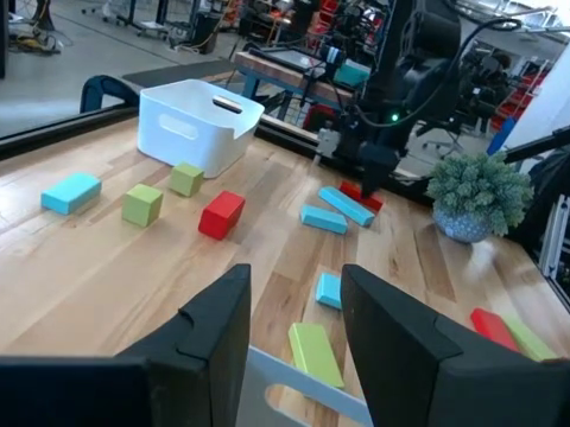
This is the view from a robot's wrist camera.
point 227,262 camera depth - 37.9 centimetres
depth diff point 81,67 - point 317,331 - 329.1 centimetres
point 146,32 compared to point 564,103, nearer - Point 564,103
point 327,272 depth value - 42.7 centimetres
point 18,151 range from camera - 41.5 centimetres
